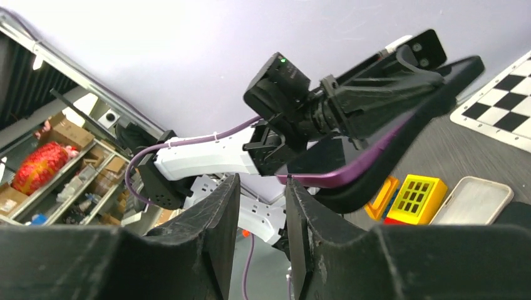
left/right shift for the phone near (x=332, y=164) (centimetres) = right 3.8
